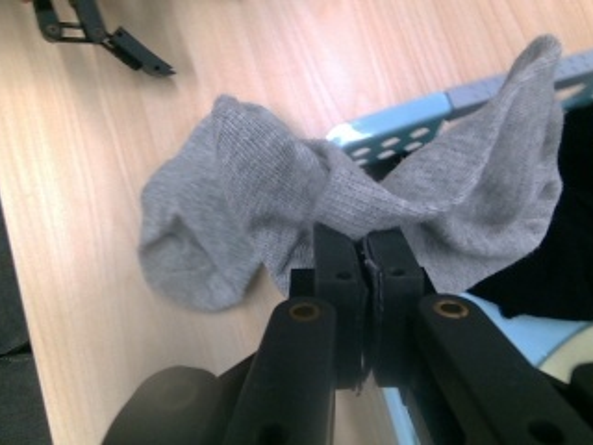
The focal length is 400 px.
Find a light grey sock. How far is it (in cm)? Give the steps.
Pixel: (197, 256)
Opposite edges: (166, 163), (216, 309)
Size in the image = √((216 - 166)² + (309 - 163)²) = 154 px
Real size ≈ 9.4 cm
Depth = focal length · real size / size in the image = 400 · 9.4 / 154 = 24.4 cm
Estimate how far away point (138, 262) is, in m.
0.260
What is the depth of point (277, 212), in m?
0.116
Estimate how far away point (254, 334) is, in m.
0.252
